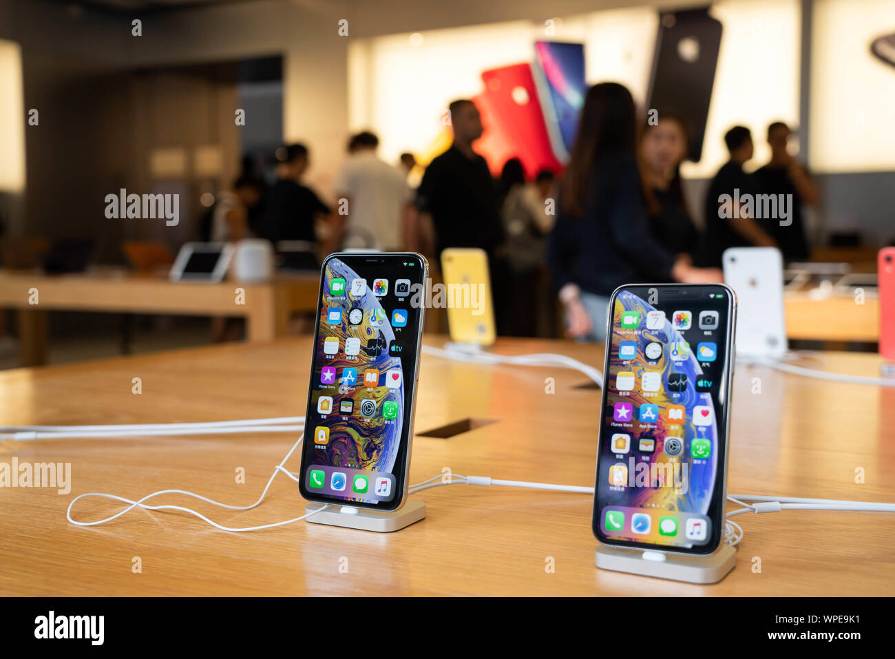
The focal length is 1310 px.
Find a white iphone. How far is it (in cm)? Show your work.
Location: (757, 300)
Edge pixels: (750, 247), (765, 357)
Span in the image = √((765 − 750)² + (357 − 247)²) = 111 px
Physical span ≈ 13.3 cm
Depth = focal length × physical span / span in the image = 1310 × 13.3 / 111 = 157.0 cm
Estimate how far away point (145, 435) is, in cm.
118.6
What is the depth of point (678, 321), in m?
0.960
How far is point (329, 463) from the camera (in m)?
1.009
